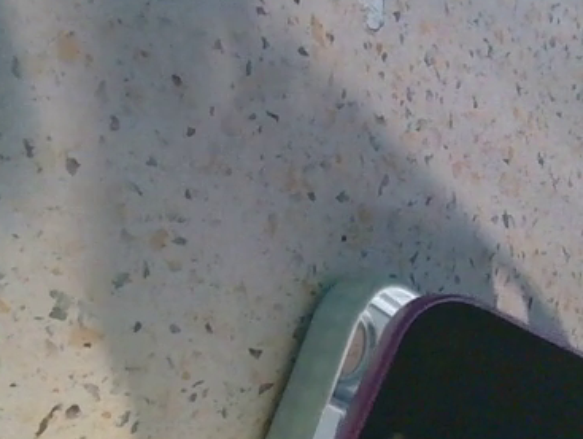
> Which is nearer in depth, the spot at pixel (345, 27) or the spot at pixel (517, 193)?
The spot at pixel (345, 27)
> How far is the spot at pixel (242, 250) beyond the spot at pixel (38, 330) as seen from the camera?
About 1.0 inches
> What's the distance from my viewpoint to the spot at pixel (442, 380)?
About 4.3 inches
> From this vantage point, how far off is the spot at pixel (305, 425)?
About 4.2 inches
